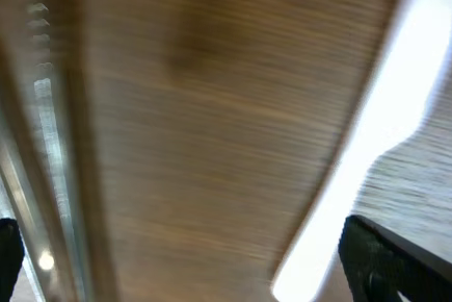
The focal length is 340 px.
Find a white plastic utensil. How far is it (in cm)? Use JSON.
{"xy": [424, 35], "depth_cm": 11.3}
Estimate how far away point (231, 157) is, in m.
0.143
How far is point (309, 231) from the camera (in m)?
0.156
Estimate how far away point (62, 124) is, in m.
0.144
